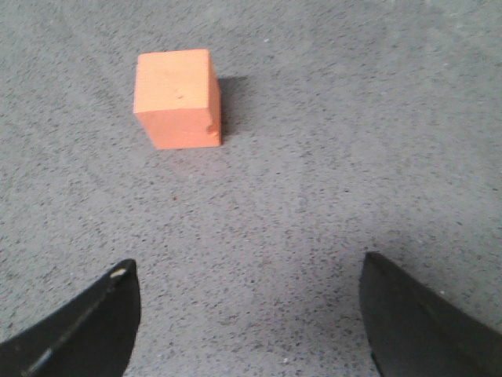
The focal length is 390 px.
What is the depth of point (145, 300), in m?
0.30
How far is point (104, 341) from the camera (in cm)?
8.9
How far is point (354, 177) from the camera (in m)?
0.33
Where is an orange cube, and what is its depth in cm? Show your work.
Pixel: (176, 92)
Edge pixels: (174, 51), (179, 148)
Size in the image = √((179 - 174)² + (148 - 51)²) = 97 px
Physical size ≈ 8.3 cm
Depth = focal length × physical size / size in the image = 390 × 8.3 / 97 = 33.4 cm
